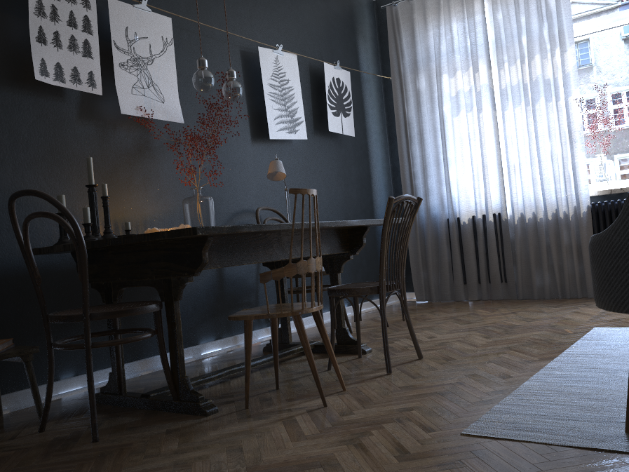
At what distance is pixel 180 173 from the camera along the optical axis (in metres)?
3.49

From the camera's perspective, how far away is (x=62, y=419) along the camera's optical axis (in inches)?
101

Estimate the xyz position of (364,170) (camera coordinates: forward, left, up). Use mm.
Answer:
(5649, -452, 599)

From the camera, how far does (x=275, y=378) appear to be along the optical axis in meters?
2.75

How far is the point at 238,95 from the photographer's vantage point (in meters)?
3.29

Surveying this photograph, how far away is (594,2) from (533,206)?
5.79 feet

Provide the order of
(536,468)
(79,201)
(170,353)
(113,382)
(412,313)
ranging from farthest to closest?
(412,313) > (79,201) > (113,382) > (170,353) > (536,468)

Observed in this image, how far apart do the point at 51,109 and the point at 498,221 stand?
368cm

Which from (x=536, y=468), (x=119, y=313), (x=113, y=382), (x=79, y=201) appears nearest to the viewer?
(x=536, y=468)

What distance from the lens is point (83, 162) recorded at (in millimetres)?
3260

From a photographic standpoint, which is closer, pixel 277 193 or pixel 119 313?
pixel 119 313

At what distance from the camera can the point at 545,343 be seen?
10.6ft

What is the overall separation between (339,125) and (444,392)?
3.14m

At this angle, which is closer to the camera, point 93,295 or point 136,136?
point 93,295

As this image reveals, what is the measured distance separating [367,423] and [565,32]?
401 cm

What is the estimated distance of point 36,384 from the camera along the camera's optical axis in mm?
2518

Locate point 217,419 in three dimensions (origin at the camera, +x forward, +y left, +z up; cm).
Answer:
(235, 37, -69)

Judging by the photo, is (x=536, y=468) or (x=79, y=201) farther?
(x=79, y=201)

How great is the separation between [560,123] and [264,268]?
8.56 feet

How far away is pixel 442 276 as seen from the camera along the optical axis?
5.60 metres

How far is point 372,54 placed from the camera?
19.6 feet

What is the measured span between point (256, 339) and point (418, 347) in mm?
1427

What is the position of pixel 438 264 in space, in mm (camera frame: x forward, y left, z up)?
(5668, -1129, -261)
